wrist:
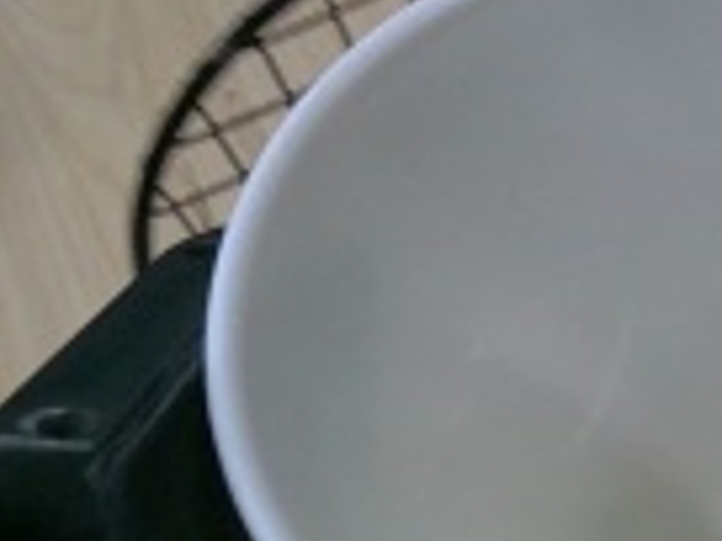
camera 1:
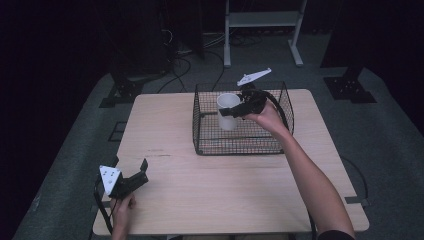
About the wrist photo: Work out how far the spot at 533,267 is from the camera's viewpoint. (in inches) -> 3.8
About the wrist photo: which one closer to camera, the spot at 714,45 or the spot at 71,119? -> spot at 714,45
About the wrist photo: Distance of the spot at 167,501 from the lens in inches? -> 2.9
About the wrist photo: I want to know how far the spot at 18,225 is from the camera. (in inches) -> 16.2
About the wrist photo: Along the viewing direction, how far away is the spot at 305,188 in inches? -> 3.0
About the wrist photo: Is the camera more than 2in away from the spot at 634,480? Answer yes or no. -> Yes.
